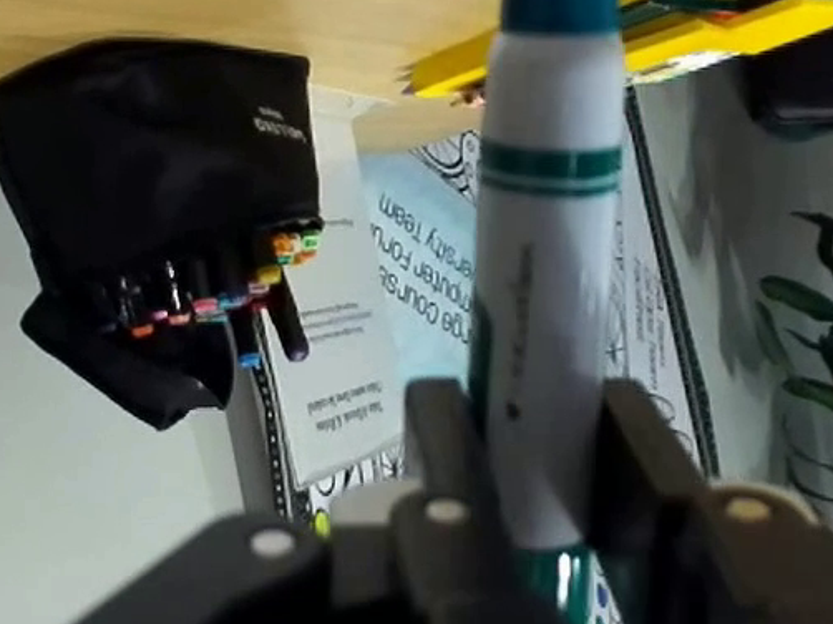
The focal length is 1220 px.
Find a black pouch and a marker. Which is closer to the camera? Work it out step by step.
Black pouch: at (150, 148), depth ≈ 69.0 cm
Marker: at (548, 274), depth ≈ 14.6 cm
Depths: 14.6 < 69.0
Closer: marker
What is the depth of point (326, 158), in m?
1.04
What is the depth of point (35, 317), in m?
0.77
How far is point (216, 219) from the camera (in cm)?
69.3
